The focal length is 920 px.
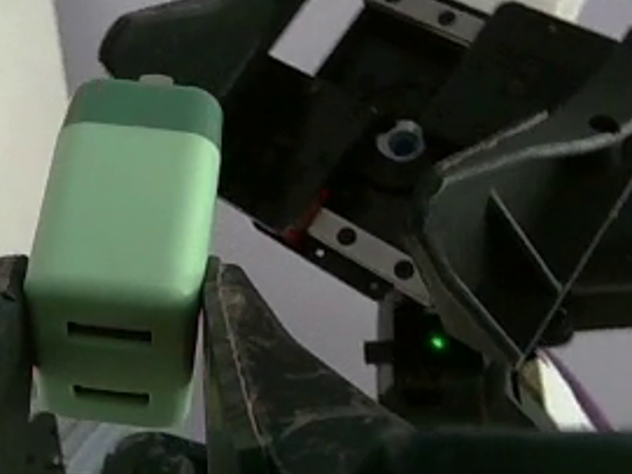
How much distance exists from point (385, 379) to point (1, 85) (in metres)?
0.361

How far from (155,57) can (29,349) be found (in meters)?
0.151

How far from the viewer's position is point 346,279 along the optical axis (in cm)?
28.7

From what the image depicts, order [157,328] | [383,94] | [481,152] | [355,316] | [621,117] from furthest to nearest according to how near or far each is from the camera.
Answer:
[355,316] > [383,94] > [621,117] > [481,152] > [157,328]

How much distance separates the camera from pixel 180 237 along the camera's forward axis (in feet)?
0.442

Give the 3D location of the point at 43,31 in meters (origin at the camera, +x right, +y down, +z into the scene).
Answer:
(-0.211, -0.160, 0.683)

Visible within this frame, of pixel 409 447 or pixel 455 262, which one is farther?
pixel 455 262

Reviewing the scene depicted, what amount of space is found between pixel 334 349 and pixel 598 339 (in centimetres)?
20.9

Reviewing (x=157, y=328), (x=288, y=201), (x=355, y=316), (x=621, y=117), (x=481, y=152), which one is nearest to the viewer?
(x=157, y=328)

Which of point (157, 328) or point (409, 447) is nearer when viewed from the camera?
point (409, 447)

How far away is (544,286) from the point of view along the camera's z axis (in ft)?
0.819

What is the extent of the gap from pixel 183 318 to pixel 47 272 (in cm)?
2.1

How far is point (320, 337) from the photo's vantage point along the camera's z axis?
812mm

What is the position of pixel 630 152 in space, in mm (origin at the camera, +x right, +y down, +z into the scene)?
(83, -23, 263)

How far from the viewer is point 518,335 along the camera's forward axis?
0.804ft

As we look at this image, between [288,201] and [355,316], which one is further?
[355,316]

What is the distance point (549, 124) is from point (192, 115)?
0.396ft

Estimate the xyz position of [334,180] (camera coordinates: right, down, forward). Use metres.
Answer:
(0.005, -0.018, 0.290)

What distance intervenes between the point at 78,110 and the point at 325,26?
2.023ft

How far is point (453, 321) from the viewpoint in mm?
233

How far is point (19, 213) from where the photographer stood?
0.619m

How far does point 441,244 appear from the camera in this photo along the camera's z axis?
204 millimetres

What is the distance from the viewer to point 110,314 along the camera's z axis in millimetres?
129
